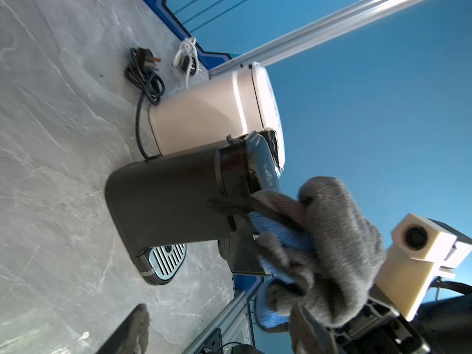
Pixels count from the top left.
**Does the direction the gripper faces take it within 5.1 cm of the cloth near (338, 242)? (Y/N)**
N.

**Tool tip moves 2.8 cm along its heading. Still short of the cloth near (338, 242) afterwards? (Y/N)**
Y.

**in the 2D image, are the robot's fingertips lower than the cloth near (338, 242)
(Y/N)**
Y.

